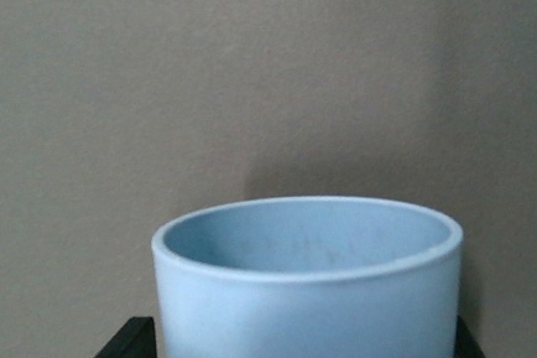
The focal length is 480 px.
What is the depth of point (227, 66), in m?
0.168
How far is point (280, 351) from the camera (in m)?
0.099
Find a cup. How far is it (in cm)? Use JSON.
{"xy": [308, 307], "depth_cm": 9.7}
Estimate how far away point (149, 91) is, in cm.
17.0
